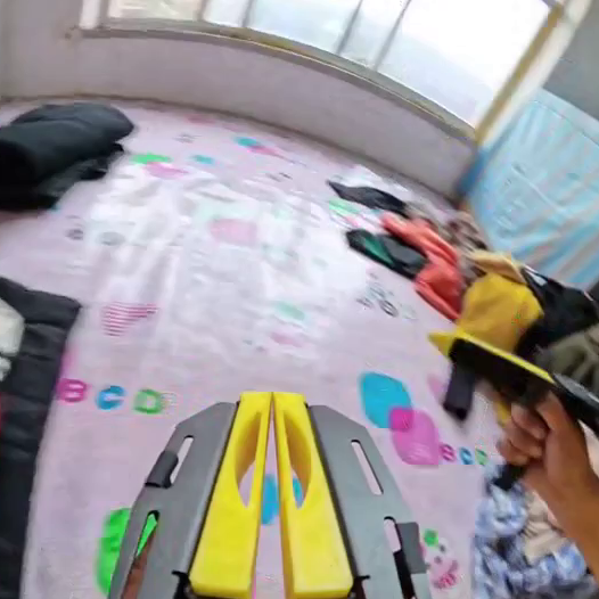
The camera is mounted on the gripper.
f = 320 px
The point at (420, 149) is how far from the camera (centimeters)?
Roughly 172.1 cm from the viewpoint.
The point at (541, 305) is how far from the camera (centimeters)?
Roughly 73.9 cm from the viewpoint.
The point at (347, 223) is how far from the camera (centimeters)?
Roughly 100.4 cm from the viewpoint.
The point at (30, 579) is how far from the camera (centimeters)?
Roughly 15.8 cm from the viewpoint.
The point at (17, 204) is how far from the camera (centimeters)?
Roughly 55.9 cm from the viewpoint.
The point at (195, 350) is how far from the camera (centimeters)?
Roughly 45.5 cm from the viewpoint.
